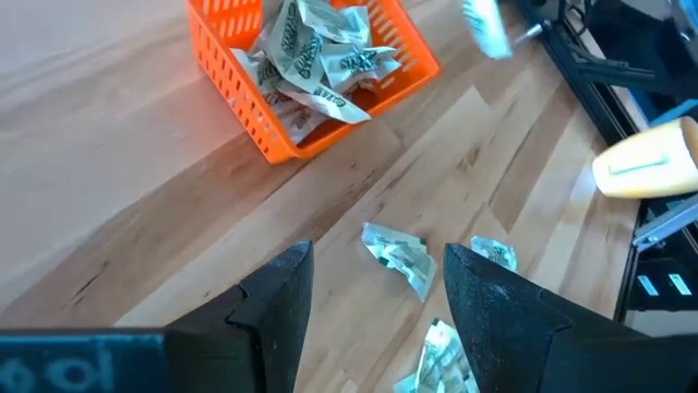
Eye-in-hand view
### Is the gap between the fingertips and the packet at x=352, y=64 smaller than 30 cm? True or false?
True

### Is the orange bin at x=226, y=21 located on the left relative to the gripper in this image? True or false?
True

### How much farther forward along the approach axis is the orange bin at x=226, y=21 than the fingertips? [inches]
6.0

